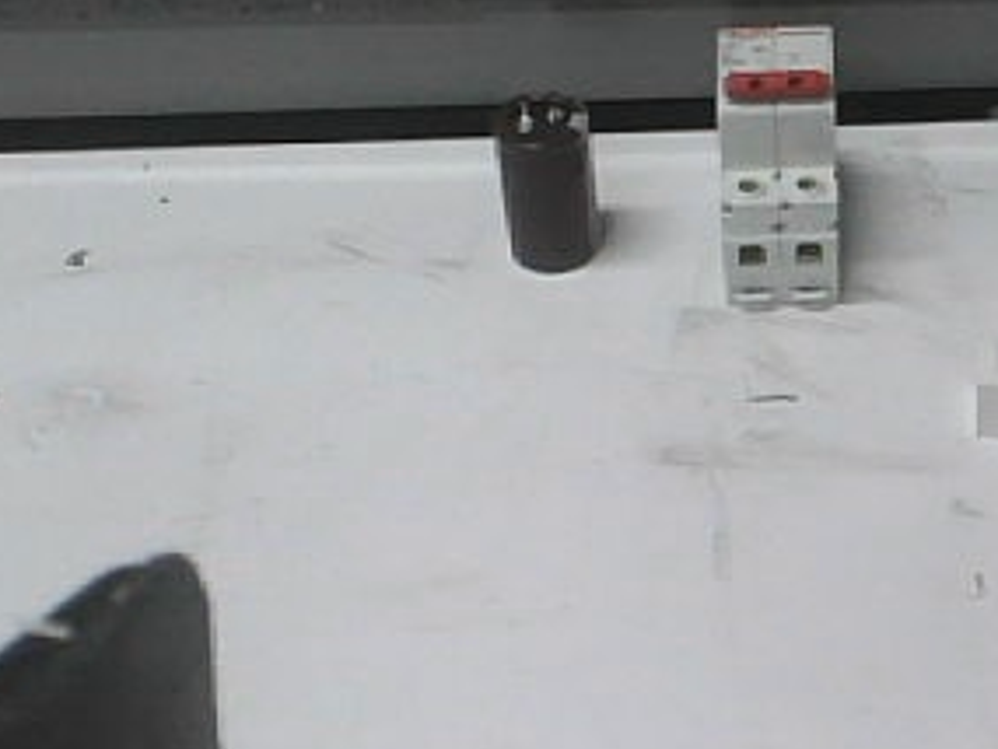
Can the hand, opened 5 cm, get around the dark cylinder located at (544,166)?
yes

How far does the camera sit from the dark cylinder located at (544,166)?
around 519 mm

